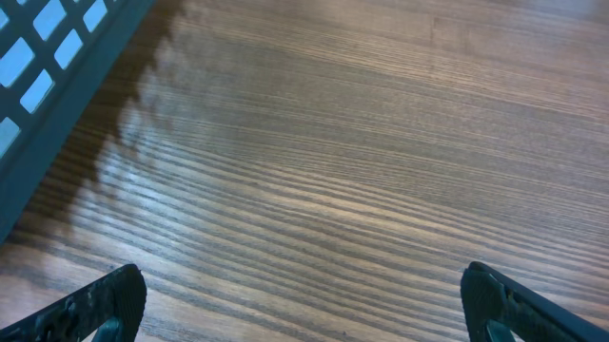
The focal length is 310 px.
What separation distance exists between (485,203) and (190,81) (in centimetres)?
25.2

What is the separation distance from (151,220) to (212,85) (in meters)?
0.120

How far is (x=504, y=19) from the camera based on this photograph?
1.109 ft

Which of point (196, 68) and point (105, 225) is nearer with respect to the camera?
point (105, 225)

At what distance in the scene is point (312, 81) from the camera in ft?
0.883

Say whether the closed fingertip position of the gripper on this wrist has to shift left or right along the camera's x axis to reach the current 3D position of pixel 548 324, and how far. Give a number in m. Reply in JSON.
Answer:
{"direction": "right", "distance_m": 0.051}

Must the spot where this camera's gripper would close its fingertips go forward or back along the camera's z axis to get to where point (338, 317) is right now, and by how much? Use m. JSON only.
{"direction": "forward", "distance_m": 0.089}

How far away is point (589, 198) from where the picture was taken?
0.238 meters

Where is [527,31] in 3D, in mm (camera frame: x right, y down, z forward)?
(240, -152, 331)

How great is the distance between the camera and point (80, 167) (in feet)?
0.698

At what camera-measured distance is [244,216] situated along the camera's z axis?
20.8 cm

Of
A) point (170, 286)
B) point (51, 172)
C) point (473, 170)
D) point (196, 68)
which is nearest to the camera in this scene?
point (170, 286)

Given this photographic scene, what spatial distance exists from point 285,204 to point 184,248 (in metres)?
0.071

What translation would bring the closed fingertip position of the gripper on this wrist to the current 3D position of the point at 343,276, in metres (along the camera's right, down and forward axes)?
(0.025, 0.033, 0.100)

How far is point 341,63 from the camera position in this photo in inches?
11.12

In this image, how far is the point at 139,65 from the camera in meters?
0.260

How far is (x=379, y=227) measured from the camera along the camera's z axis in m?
0.213

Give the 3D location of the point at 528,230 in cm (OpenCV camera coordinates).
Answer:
(16.1, 4.2, 22.1)

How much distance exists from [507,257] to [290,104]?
0.195m

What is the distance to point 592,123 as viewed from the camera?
0.275 m

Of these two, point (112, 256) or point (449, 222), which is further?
point (449, 222)

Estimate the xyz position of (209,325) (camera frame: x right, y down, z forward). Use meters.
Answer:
(-0.055, 0.088, 0.176)

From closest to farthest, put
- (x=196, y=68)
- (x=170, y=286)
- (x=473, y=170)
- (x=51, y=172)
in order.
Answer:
(x=170, y=286) < (x=51, y=172) < (x=473, y=170) < (x=196, y=68)

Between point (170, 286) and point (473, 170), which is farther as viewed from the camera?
point (473, 170)

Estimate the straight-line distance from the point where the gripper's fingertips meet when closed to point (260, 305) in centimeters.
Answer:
10.3

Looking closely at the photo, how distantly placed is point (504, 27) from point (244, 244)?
353 millimetres

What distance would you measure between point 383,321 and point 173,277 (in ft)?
0.425
